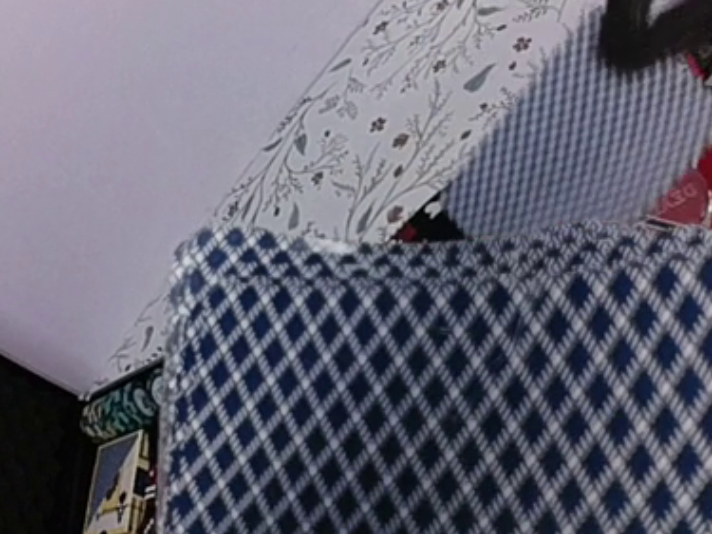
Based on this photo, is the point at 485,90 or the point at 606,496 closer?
the point at 606,496

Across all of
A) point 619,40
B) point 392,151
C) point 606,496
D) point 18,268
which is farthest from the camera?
point 18,268

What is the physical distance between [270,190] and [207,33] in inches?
6.46

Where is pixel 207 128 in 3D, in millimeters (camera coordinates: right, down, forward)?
(-146, -135, 616)

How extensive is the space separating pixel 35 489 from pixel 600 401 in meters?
0.55

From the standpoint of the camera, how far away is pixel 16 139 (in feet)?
1.69

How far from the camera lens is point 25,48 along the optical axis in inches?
19.35

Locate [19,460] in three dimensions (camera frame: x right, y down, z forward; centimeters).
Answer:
(-28.4, 16.9, 48.5)

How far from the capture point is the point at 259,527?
6.6 centimetres

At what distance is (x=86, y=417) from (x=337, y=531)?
0.54 metres

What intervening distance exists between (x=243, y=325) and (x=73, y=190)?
55.5 centimetres

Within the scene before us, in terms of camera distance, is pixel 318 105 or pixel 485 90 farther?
pixel 318 105

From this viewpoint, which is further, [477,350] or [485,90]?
[485,90]

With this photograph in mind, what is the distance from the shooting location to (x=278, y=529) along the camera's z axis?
65mm

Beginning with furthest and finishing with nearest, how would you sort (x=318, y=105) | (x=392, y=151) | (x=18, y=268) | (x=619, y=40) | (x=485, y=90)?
1. (x=318, y=105)
2. (x=18, y=268)
3. (x=392, y=151)
4. (x=485, y=90)
5. (x=619, y=40)

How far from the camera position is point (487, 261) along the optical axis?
2.57 inches

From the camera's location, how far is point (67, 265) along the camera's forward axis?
23.05 inches

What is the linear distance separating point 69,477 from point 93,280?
7.75 inches

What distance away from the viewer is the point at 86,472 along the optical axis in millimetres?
510

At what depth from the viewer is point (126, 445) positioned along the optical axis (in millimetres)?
502

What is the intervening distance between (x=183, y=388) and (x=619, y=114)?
14.8cm

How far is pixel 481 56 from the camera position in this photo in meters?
0.51

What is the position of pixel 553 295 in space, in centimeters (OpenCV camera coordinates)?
(1.9, 0.3, 6.1)
